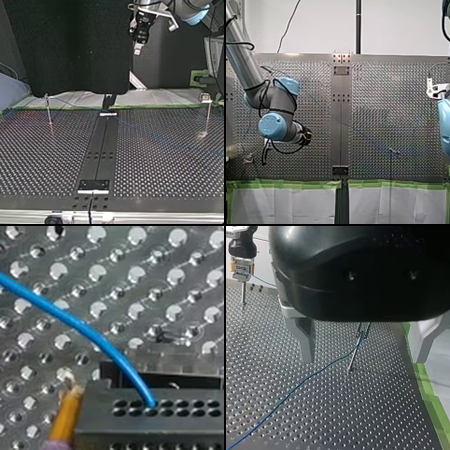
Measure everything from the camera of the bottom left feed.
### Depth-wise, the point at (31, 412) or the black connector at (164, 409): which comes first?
That would be the black connector at (164, 409).

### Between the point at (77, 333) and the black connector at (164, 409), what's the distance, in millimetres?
Estimated: 160 millimetres.

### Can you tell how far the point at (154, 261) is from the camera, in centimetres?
It's roughly 25.2 centimetres from the lens.

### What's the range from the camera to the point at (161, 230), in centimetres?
The depth is 24.4 centimetres.

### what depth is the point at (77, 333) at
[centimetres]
27.4 centimetres.

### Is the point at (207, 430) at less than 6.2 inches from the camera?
Yep

